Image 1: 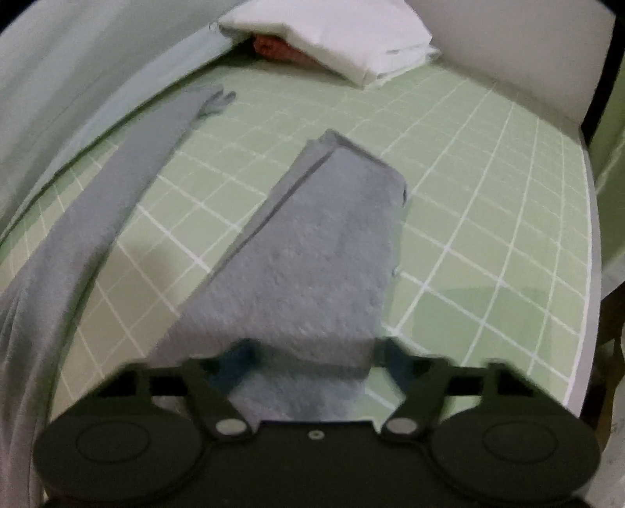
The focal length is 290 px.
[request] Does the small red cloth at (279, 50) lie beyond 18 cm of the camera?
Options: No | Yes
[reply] Yes
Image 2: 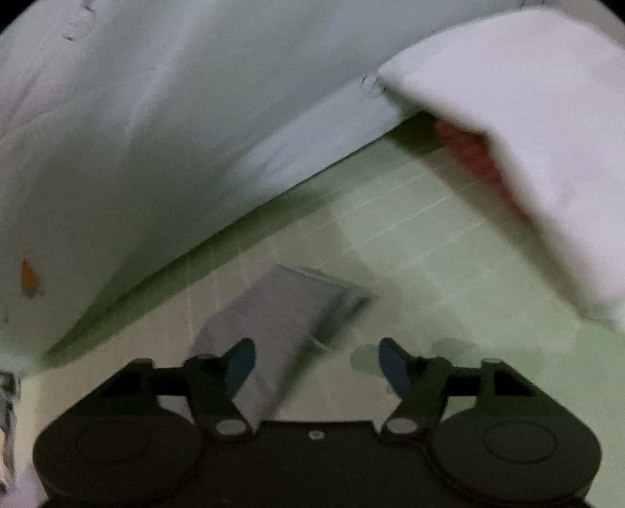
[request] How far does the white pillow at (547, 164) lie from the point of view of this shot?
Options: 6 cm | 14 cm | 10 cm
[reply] 14 cm
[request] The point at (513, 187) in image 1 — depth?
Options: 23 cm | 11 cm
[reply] 23 cm
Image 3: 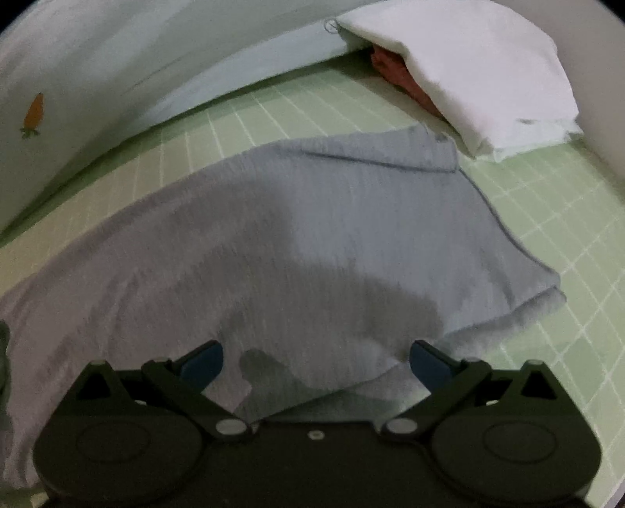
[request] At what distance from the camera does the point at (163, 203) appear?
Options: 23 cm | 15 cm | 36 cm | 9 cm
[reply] 23 cm
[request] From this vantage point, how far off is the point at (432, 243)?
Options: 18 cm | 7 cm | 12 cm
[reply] 18 cm
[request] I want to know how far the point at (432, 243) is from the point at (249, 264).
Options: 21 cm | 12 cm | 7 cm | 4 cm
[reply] 12 cm
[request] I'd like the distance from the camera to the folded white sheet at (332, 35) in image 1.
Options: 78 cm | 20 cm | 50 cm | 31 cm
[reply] 31 cm
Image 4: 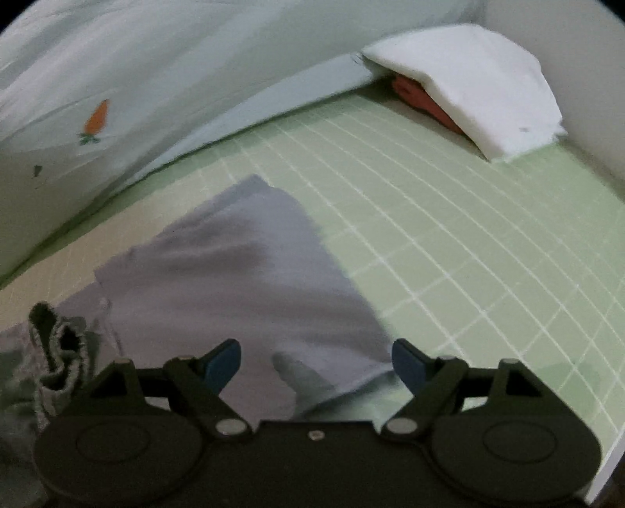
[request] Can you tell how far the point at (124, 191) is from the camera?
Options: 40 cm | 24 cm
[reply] 40 cm
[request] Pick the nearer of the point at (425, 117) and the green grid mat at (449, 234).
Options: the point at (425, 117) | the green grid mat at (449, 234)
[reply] the green grid mat at (449, 234)
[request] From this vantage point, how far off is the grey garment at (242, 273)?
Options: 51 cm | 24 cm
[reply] 24 cm
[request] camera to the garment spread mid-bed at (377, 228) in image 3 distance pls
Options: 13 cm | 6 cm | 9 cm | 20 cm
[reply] 20 cm
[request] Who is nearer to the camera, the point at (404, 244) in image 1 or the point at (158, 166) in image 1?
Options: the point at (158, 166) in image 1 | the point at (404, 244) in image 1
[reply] the point at (404, 244) in image 1
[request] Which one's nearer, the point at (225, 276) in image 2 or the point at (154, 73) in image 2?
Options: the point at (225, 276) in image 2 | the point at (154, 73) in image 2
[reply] the point at (154, 73) in image 2
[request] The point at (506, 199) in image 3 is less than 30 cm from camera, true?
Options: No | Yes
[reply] Yes
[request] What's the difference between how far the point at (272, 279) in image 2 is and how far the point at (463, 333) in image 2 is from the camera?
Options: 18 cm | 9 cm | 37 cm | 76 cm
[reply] 9 cm
